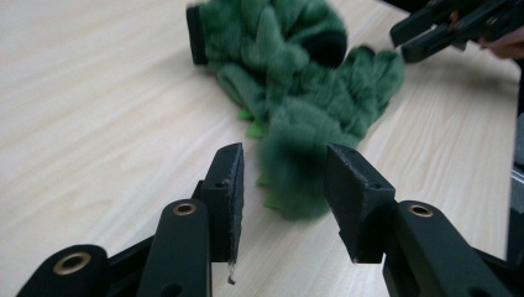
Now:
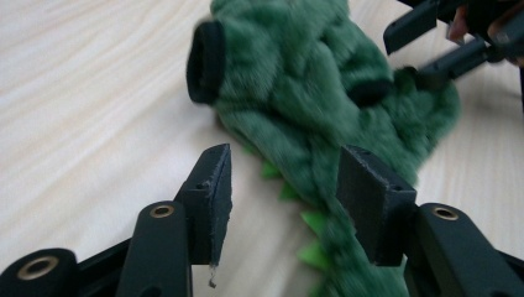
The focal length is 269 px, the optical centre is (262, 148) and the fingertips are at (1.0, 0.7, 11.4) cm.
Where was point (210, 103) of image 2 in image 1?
[205, 64]
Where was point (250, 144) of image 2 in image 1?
[233, 92]
